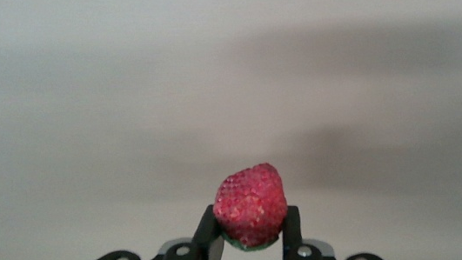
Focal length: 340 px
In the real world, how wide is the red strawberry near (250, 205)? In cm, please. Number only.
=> 3.0
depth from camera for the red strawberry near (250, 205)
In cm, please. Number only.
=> 14.0
